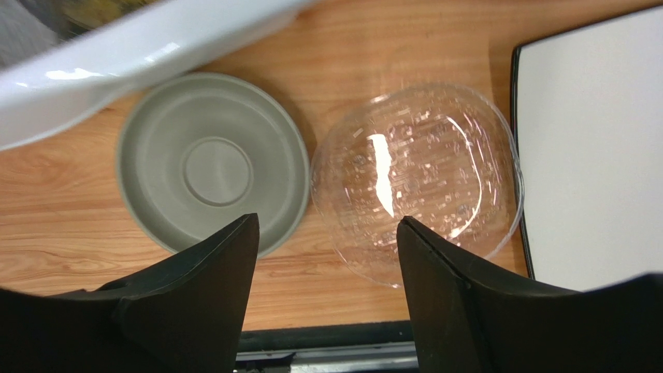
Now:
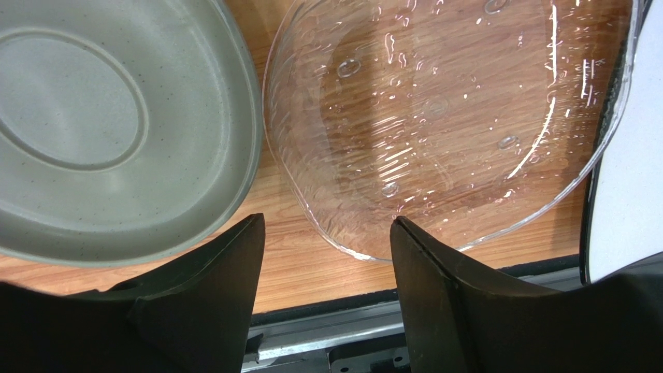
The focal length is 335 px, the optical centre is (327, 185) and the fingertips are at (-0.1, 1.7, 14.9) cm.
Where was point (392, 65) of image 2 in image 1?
[383, 159]
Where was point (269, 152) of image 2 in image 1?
[313, 206]
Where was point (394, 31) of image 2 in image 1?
[384, 141]
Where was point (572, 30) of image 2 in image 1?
[482, 145]
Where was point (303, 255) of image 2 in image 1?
[329, 281]
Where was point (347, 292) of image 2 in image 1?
[360, 318]
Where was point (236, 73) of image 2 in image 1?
[299, 160]
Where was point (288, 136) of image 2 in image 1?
[323, 196]
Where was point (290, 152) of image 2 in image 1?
[324, 205]
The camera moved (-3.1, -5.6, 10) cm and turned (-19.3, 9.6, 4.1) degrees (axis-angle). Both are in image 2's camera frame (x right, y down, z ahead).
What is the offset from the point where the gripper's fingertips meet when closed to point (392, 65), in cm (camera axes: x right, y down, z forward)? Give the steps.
Same point in image 1: (383, 159)
Lens distortion: small
Without the rotation = (383, 159) rotated by (19.3, -9.6, -4.1) degrees = (322, 36)
Shift in x = 322 - 392 = -70 px
Pixels from centre = 322 - 327 = -5 px
Depth = (focal length * move right - pixels from centre * move ahead) / shift = (335 * (-3.1) - (-5) * 10) / (-70) = (-1038.5 - (-50)) / (-70) = -988.5 / (-70) = 14.1 cm
Right of the camera = (x - centre x) * depth / focal length = (392 - 327) * 14.1 / 335 = 2.7 cm
Down from the camera = (y - centre y) * depth / focal length = (65 - 185) * 14.1 / 335 = -5.1 cm
From the fingertips = (right, down, depth) - fingertips = (2.7, -5.1, 14.1) - (-0.1, 1.7, 14.9) = (2.8, -6.8, -0.8) cm
Between the fingers? no
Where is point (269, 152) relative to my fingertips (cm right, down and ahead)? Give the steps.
Same point in image 1: (313, 206)
Lens distortion: small
Without the rotation = (313, 206) rotated by (19.3, -9.6, -4.1) degrees = (251, 93)
Shift in y = 93 - 152 = -59 px
Pixels from centre = 93 - 185 = -92 px
Depth = (focal length * move down - pixels from centre * move ahead) / shift = (335 * (-5.6) - (-92) * 10) / (-59) = (-1876 - (-920)) / (-59) = -956 / (-59) = 16.2 cm
Right of the camera = (x - centre x) * depth / focal length = (269 - 327) * 16.2 / 335 = -2.8 cm
Down from the camera = (y - centre y) * depth / focal length = (152 - 185) * 16.2 / 335 = -1.6 cm
From the fingertips = (right, down, depth) - fingertips = (-2.8, -1.6, 16.2) - (-0.1, 1.7, 14.9) = (-2.7, -3.3, 1.3) cm
Between the fingers? no
